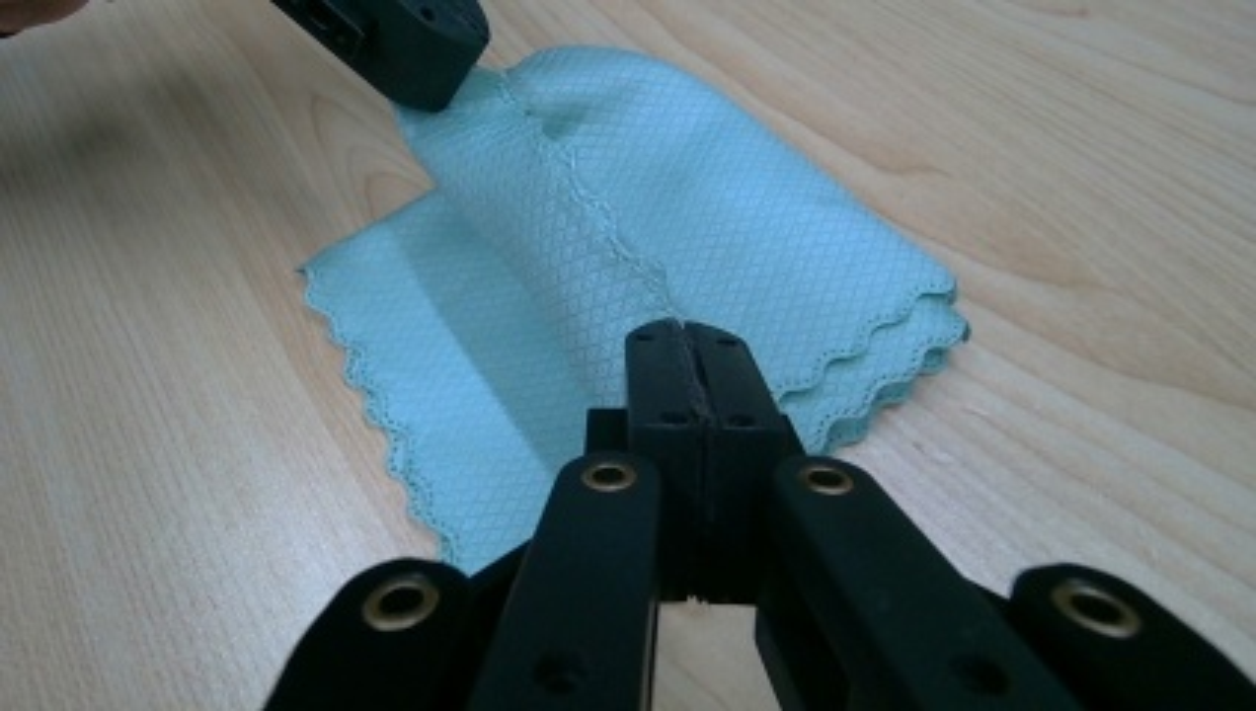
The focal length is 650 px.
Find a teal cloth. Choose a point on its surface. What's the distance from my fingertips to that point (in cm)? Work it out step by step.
Where the fingertips would meet: at (677, 392), depth ≈ 11.2 cm
Teal cloth: at (786, 262), depth ≈ 14.3 cm
Ahead = object depth - fingertip depth = 14.3 - 11.2 = 3.1 cm
Right of the fingertips ≈ 2.7 cm
Down from the fingertips ≈ -2.7 cm
Distance = √(ahead² + right² + down²) = √(3.1² + 2.7² + (-2.7)²) = 4.9 cm
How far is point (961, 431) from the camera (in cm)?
14.6
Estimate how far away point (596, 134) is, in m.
0.158
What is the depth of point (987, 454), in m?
0.143
